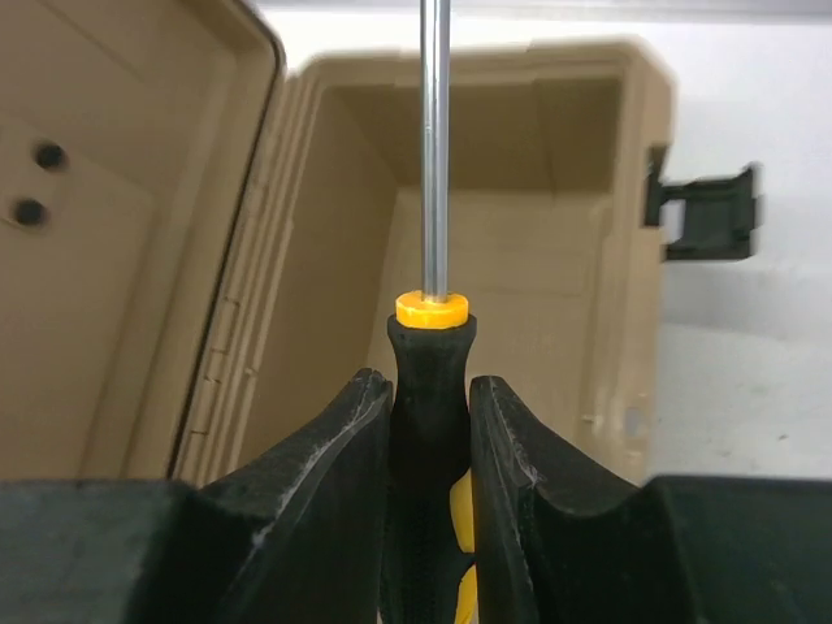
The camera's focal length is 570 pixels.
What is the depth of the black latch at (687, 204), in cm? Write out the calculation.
Actual size ≈ 6.0 cm
Opposite edges: (645, 202), (757, 209)
Size in pixels = √((757 − 645)² + (209 − 202)²) = 112 px
Depth = focal length × actual size ÷ size in pixels = 570 × 6.0 ÷ 112 = 30.5 cm
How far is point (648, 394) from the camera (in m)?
0.278
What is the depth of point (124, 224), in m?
0.299
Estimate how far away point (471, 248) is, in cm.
48.8
